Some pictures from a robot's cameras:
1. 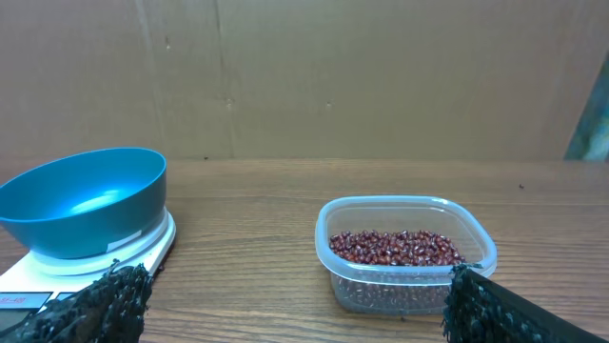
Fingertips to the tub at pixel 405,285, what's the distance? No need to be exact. 7 in
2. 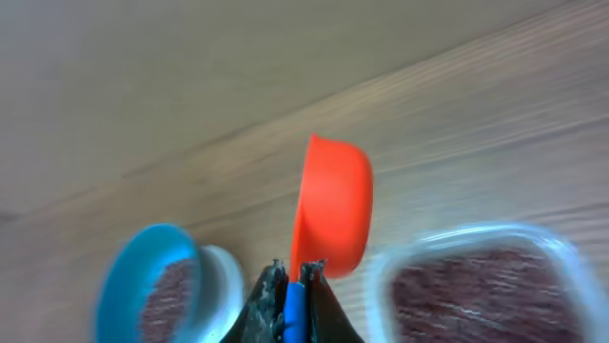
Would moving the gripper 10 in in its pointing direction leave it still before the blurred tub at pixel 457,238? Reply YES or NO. NO
